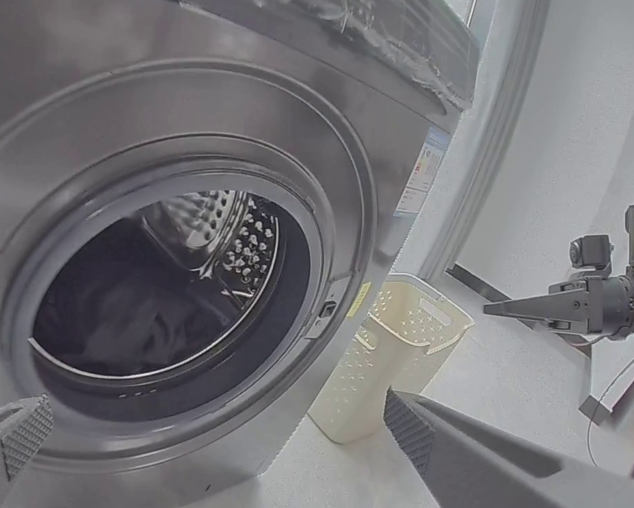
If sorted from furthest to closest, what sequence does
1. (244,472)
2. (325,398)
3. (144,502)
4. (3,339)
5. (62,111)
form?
1. (325,398)
2. (244,472)
3. (144,502)
4. (3,339)
5. (62,111)

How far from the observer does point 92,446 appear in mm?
302

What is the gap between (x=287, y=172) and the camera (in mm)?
284

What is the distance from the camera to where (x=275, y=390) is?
1.555 feet

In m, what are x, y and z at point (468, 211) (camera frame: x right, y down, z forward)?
(0.933, -0.240, 2.188)

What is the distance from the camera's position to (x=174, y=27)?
0.157 metres

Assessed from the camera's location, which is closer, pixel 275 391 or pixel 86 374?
pixel 86 374

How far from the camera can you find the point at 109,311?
1.154 ft

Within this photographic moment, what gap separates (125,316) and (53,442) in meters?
0.160

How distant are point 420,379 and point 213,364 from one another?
0.653m

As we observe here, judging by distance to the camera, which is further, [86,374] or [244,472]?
[244,472]

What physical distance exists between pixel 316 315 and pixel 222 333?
134mm

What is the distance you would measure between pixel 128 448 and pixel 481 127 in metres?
2.022

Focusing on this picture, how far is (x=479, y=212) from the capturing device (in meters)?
2.454

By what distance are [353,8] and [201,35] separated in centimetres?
11.8

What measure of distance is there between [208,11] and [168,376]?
1.334 ft

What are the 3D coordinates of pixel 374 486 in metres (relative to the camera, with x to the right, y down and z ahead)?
(0.161, 0.541, 0.784)

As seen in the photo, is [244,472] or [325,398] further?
[325,398]

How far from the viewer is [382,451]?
897 millimetres

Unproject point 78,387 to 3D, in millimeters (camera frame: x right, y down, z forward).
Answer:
(-244, 152, 312)

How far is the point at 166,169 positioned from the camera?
8.16 inches

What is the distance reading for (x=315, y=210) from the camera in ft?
1.087

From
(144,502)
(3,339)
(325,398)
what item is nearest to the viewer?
(3,339)
